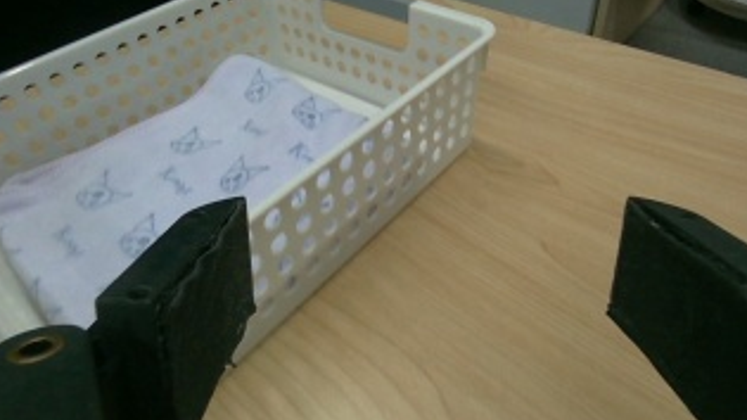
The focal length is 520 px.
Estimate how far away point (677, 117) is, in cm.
35.1
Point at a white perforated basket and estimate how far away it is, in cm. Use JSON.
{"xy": [406, 98], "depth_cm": 24.3}
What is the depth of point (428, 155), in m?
0.289
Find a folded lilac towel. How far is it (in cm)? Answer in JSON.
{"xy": [160, 164], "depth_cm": 30.0}
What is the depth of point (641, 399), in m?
0.212
